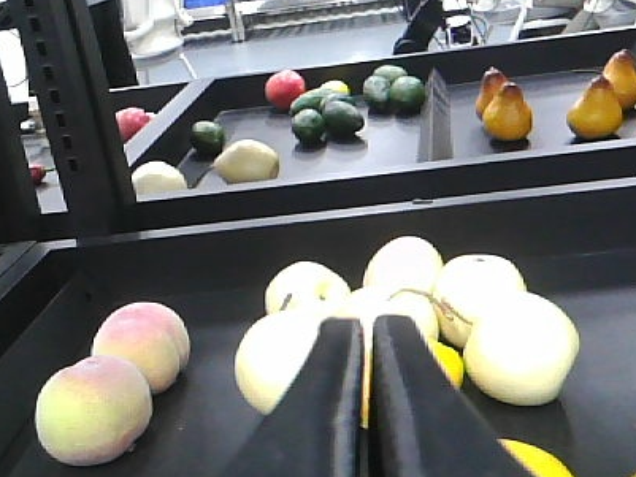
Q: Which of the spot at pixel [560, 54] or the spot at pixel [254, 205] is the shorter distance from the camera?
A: the spot at pixel [254, 205]
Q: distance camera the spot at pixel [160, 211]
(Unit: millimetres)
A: 934 mm
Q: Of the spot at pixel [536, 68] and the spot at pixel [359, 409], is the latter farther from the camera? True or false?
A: false
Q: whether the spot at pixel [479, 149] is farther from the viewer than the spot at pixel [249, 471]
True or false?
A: true
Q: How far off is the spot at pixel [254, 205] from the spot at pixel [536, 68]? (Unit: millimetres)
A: 830 mm
